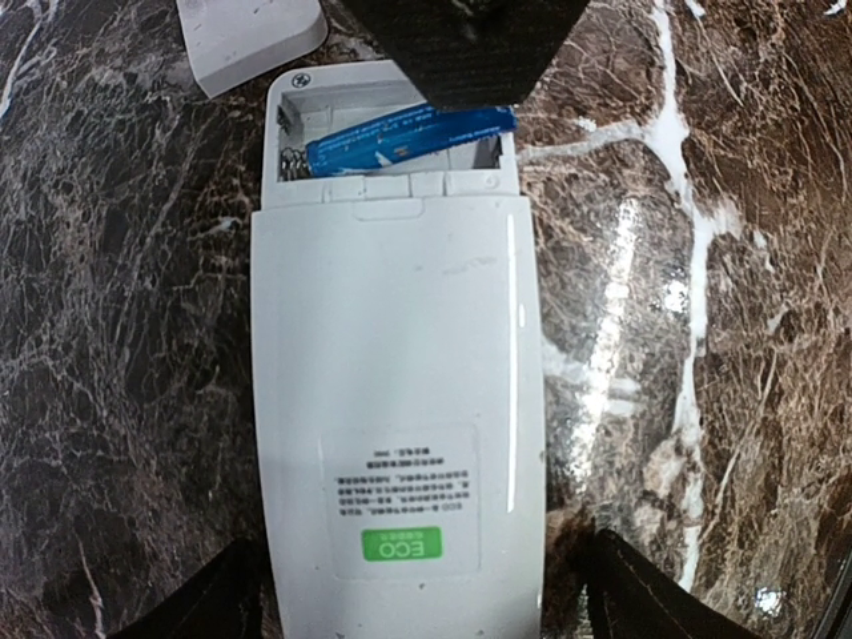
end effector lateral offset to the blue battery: left 0.1 inches
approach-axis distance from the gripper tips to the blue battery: 1.1 inches
